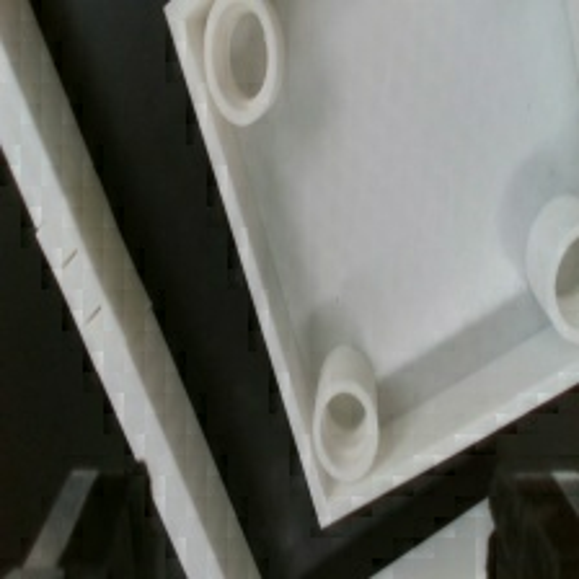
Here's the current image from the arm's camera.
### what depth is the socket at <347, 409> at
[centimetres]
23.2 centimeters

### what depth is point <60, 208> at
[centimetres]
20.2 centimeters

### what depth is point <494, 303> at
[centimetres]
21.2 centimeters

### what depth is point <438, 42> at
[centimetres]
19.3 centimeters

### what depth is point <60, 412> at
[centimetres]
25.8 centimeters

### what depth is point <112, 125> at
[centimetres]
21.9 centimeters

### Give the depth of point <122, 231> relative to the camera. [centimetres]
23.0 centimeters

### Find the depth of point <326, 448>. [centimetres]
21.2 centimeters

